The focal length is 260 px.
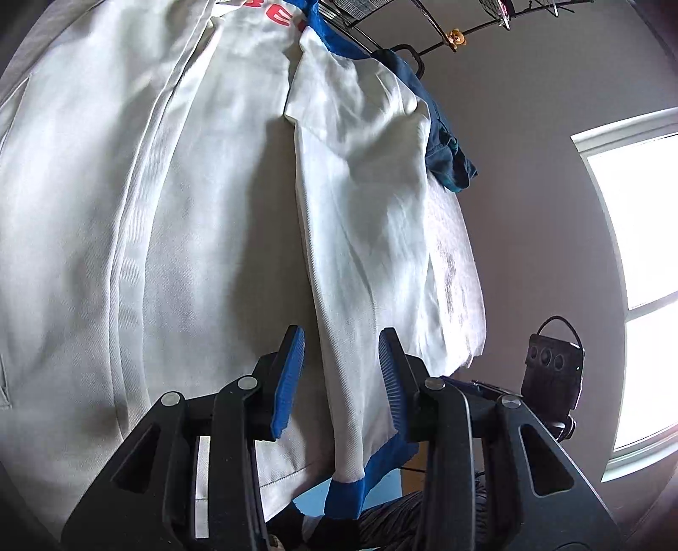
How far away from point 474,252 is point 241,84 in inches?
45.10

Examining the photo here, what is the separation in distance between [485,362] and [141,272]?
1255 millimetres

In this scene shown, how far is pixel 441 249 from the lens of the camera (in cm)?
39.7

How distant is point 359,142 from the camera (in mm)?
253

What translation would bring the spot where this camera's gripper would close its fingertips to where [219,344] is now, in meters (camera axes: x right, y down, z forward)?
(-0.059, 0.003, -0.016)

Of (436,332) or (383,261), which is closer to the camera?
(383,261)

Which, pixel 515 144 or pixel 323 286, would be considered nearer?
pixel 323 286

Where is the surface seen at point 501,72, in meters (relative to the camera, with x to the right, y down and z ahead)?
(0.880, -1.062, 0.909)

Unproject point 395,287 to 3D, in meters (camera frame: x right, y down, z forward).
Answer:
(0.047, 0.017, 0.221)

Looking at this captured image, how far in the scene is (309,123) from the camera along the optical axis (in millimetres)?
211

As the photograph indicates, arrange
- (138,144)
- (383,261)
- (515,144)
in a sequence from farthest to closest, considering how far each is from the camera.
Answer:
(515,144)
(383,261)
(138,144)

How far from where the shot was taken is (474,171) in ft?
1.655

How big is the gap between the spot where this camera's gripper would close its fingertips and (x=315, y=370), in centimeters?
4.2

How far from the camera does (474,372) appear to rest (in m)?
1.031

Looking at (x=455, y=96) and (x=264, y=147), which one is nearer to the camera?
(x=264, y=147)

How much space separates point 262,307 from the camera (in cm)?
14.0

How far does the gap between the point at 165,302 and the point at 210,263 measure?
0.032 metres

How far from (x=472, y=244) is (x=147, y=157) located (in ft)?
3.965

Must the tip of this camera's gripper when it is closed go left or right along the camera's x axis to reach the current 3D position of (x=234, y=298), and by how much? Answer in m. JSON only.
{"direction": "left", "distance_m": 0.055}

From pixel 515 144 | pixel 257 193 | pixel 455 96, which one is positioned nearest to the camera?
pixel 257 193

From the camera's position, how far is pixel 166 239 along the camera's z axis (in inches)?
4.20

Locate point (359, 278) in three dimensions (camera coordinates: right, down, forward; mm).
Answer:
(15, 8, 198)

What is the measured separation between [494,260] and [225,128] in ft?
3.777

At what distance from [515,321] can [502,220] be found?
0.443 m

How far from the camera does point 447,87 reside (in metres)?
1.151

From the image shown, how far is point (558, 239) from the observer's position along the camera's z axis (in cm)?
80.5

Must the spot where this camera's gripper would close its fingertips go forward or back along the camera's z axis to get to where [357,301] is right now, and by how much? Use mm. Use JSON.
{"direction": "forward", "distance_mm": 56}
